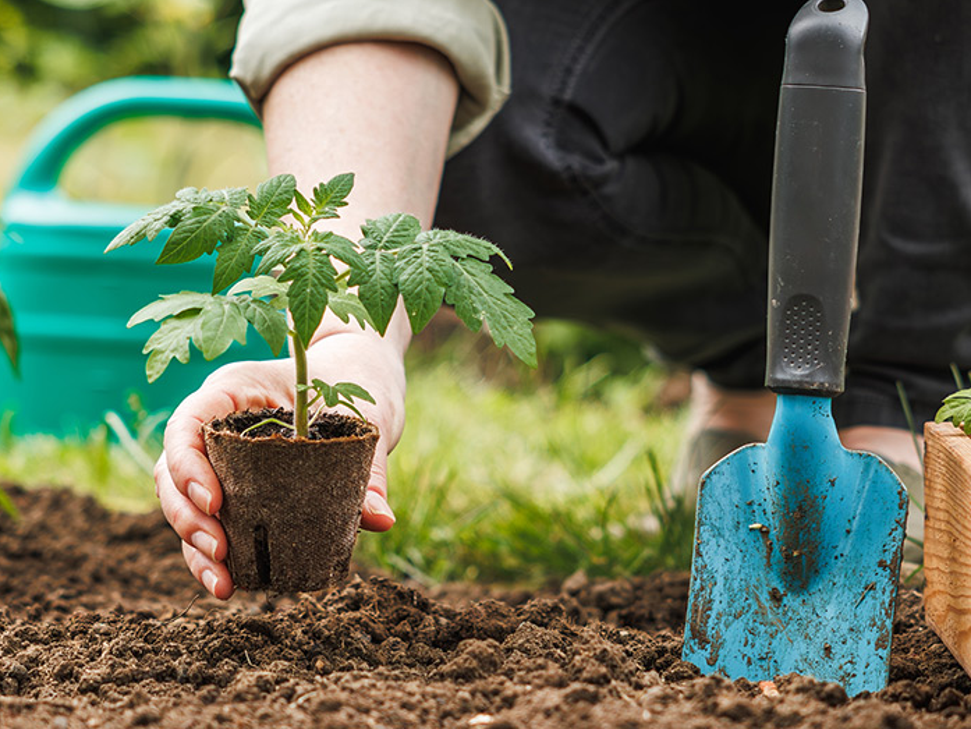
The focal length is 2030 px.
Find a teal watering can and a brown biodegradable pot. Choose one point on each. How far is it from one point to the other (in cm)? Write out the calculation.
Teal watering can: pixel (77, 280), depth ~ 156.1 cm
Brown biodegradable pot: pixel (290, 496), depth ~ 84.2 cm
Offset across the image ~ 25.3 cm
Depth offset = 156.1 - 84.2 = 71.9 cm
Distance = sqrt(offset across the image**2 + depth offset**2) = sqrt(25.3**2 + 71.9**2) = 76.2 cm
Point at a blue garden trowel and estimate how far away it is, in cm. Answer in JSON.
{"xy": [804, 484], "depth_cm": 86.6}
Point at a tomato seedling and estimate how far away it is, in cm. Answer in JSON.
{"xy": [312, 278], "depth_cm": 80.8}
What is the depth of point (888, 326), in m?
1.11
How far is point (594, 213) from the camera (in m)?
1.24
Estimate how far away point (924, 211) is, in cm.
108.9
